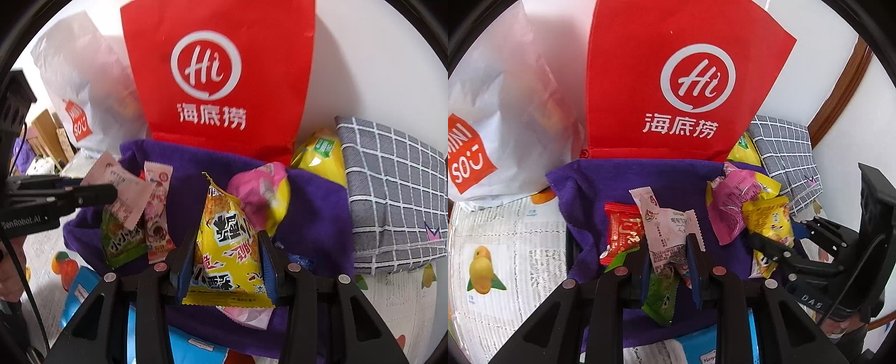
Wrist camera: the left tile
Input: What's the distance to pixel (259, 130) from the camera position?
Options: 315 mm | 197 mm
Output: 197 mm
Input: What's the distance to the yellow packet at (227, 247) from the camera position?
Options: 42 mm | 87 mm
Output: 87 mm
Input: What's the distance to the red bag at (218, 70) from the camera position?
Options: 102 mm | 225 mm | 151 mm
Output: 151 mm
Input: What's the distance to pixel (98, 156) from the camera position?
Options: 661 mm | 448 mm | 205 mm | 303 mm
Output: 303 mm
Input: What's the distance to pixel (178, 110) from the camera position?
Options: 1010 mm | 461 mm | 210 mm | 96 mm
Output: 210 mm
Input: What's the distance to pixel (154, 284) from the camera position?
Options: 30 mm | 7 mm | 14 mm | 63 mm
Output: 63 mm
